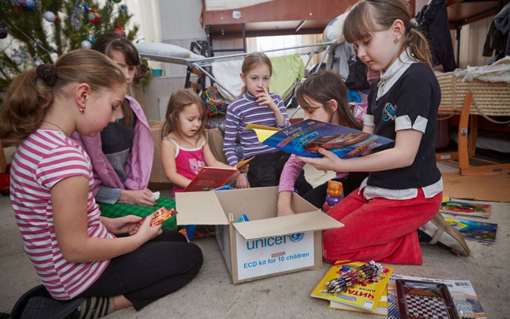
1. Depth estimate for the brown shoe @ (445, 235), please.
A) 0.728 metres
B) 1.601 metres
B
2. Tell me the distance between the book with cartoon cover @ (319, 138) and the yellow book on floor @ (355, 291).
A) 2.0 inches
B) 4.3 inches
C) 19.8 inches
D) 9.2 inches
C
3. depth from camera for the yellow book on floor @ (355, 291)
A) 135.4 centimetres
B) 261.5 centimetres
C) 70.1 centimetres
A
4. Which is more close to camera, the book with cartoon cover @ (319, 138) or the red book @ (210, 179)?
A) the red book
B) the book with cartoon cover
B
